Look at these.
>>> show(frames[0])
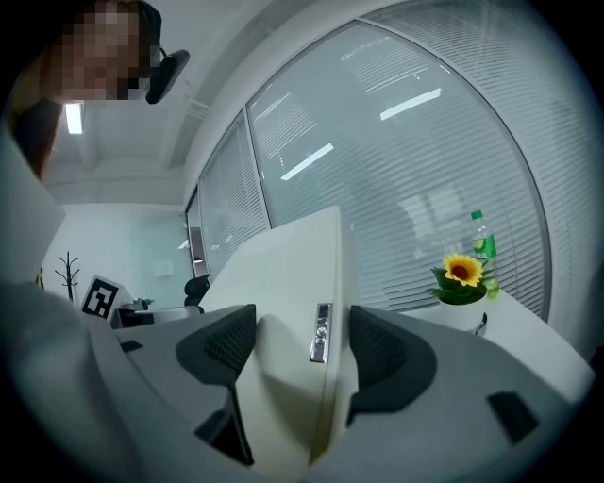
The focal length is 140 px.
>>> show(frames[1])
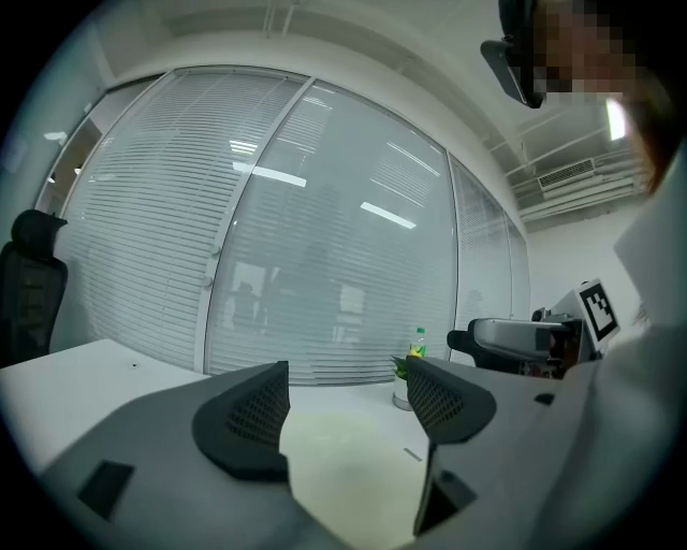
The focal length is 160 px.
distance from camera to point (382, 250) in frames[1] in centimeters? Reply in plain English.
The camera is 63.8 centimeters from point (382, 250) in frames[1].

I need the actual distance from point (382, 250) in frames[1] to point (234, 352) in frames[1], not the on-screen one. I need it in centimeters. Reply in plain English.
Around 63.3 centimeters, point to point.

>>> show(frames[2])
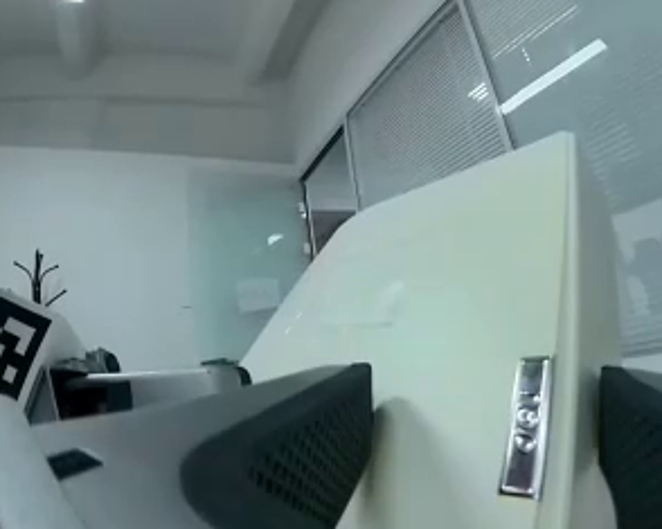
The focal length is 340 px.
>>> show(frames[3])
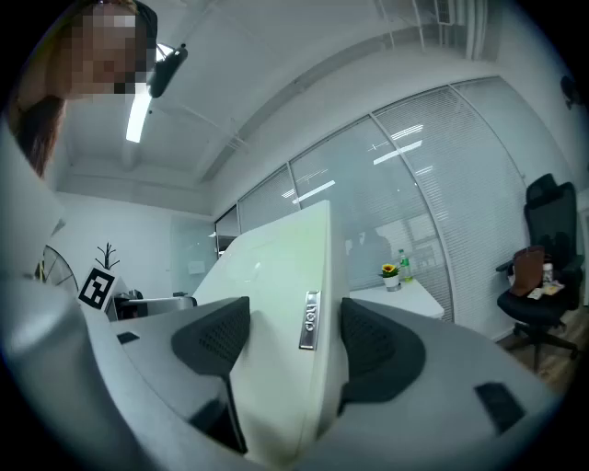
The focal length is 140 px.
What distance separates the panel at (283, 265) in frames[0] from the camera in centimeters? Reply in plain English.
13.1 centimeters from the camera.

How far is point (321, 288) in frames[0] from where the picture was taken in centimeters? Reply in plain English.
Roughly 10.0 centimeters.

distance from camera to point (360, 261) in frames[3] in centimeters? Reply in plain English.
108.1 centimeters.

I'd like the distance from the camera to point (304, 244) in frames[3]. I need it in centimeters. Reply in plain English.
I'd estimate 12.4 centimeters.

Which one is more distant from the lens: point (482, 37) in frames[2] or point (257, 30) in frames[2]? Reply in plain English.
Point (257, 30) in frames[2].

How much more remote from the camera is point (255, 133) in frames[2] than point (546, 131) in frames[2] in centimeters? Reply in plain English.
Around 220.7 centimeters, I think.

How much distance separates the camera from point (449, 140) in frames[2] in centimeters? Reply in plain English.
Depth: 127.4 centimeters.

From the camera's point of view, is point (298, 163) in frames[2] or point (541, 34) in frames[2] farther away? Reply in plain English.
Point (298, 163) in frames[2], I'd say.

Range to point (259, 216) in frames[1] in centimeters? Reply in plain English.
47.4 centimeters or so.

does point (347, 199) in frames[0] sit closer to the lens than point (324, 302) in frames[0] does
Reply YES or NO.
NO

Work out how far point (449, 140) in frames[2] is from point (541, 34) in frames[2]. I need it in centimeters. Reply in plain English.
Looks like 56.3 centimeters.

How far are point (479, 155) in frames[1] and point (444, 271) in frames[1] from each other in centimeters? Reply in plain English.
I get 179.0 centimeters.

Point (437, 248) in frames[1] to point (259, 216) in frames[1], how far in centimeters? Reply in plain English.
That's roughly 81.0 centimeters.

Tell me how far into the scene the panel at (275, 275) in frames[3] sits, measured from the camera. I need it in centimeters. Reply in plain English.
11.7 centimeters from the camera.

